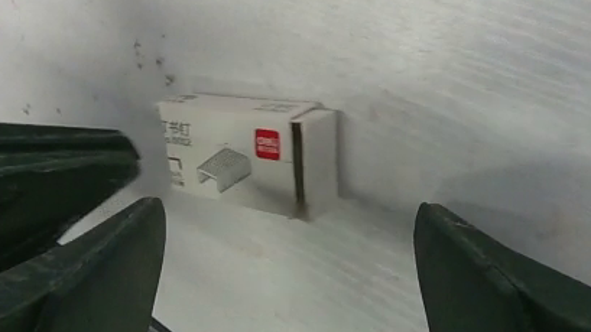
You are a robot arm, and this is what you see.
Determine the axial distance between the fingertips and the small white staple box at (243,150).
Approximately 0.8 in.
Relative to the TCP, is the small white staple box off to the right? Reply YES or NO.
NO.
